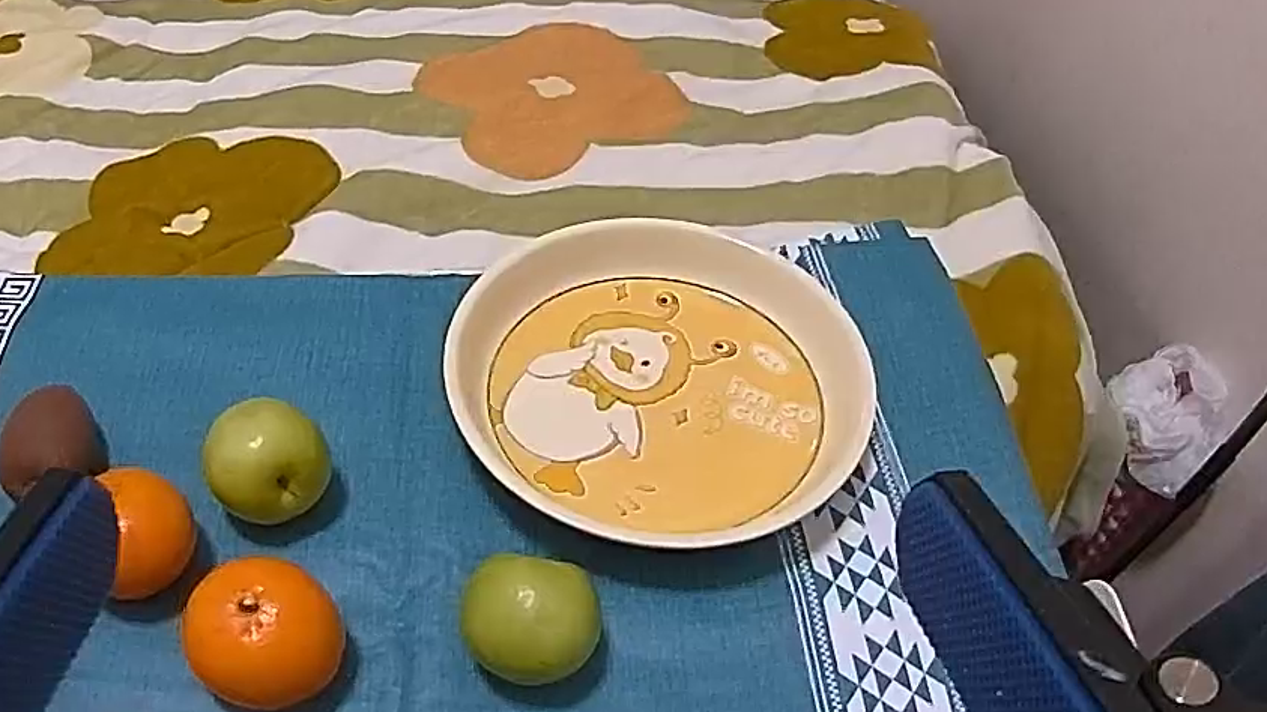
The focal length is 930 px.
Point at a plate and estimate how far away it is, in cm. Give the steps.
Location: (663, 383)
Edge pixels: (445, 353), (873, 414)
Size in pixels = √((873 − 445)² + (414 − 353)²) = 432 px
Actual size ≈ 20.1 cm
Distance = focal length × actual size ÷ size in pixels = 930 × 20.1 ÷ 432 = 43.3 cm
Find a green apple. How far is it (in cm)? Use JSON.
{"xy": [529, 613], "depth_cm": 30.7}
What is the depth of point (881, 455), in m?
0.409
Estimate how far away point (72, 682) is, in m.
0.315
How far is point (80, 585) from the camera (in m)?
0.098
